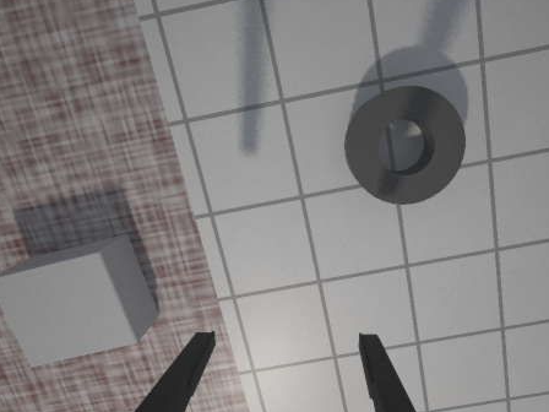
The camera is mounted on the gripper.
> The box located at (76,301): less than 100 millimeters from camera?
no
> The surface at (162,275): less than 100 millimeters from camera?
no
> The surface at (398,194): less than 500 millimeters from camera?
yes
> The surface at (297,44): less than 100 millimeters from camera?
no
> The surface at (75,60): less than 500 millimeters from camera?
yes
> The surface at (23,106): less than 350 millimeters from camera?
yes
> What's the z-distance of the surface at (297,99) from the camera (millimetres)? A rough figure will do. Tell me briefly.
207 millimeters from the camera.
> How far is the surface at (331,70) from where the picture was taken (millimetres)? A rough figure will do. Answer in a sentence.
That's 201 millimeters.
